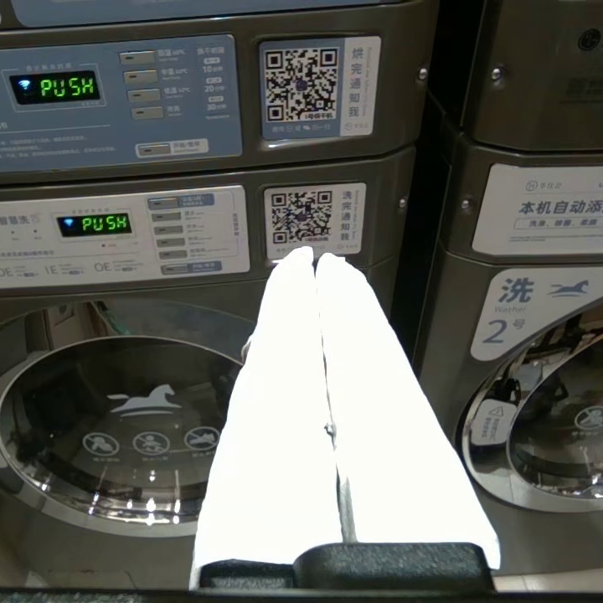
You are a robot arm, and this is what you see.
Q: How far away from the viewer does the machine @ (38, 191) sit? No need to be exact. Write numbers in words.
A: Fifty-two centimetres
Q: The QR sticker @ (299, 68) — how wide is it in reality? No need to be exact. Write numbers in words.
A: Six centimetres
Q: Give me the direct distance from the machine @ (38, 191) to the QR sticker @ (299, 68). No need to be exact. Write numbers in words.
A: Twenty-seven centimetres
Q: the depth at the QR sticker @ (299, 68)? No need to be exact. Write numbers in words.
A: Forty-six centimetres
